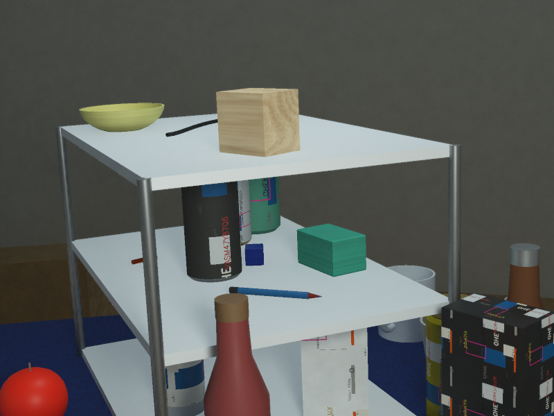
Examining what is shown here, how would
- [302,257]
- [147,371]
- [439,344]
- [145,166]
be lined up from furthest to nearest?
[147,371] → [302,257] → [439,344] → [145,166]

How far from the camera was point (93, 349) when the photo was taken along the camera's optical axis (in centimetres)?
123.9

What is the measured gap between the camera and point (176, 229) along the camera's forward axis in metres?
1.253

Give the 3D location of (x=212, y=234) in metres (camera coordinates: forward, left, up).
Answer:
(0.966, 0.073, -0.030)

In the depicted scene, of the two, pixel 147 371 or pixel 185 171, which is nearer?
pixel 185 171

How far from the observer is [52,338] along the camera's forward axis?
1.324 metres

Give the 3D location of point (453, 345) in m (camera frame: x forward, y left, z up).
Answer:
(0.845, -0.176, -0.138)

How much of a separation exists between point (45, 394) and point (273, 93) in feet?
1.484

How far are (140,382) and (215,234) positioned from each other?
27.2 cm

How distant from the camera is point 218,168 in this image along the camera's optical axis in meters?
0.767

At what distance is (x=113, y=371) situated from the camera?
1153 millimetres

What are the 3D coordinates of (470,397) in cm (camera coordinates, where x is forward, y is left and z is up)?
(84.0, -19.3, -18.9)

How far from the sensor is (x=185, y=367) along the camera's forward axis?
99.4 centimetres

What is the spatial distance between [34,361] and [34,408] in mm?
268

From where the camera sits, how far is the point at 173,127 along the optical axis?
1103mm

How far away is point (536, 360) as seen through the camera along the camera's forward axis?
2.639 feet

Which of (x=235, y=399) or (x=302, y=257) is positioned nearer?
(x=235, y=399)

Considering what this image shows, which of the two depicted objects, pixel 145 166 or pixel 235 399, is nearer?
pixel 235 399

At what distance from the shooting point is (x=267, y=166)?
0.775 m

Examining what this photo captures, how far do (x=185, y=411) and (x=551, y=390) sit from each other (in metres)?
0.422

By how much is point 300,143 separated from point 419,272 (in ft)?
1.524

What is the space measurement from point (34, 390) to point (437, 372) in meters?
0.466

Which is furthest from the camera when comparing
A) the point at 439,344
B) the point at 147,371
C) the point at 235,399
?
the point at 147,371
